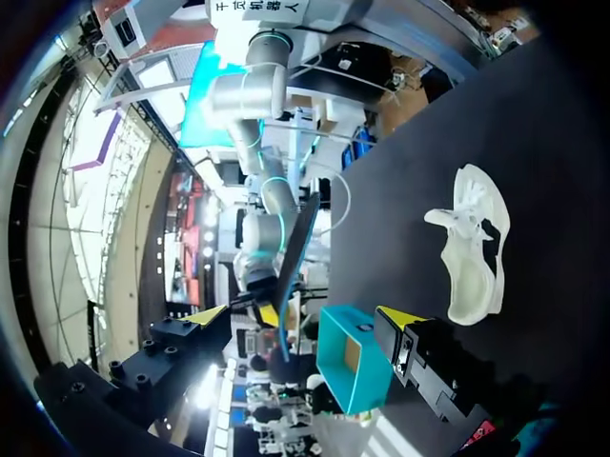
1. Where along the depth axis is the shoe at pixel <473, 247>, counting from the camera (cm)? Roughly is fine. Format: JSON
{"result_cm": 23}
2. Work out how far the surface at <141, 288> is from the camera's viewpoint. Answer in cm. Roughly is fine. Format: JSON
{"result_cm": 371}
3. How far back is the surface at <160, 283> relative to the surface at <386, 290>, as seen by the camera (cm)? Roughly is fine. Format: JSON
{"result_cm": 395}
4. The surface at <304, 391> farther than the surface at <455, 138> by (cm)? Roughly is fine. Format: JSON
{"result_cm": 106}
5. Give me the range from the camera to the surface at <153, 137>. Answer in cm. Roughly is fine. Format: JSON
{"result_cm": 392}
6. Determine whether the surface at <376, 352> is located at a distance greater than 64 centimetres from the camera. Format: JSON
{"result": false}
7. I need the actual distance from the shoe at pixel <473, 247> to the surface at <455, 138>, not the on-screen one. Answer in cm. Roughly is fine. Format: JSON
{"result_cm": 28}
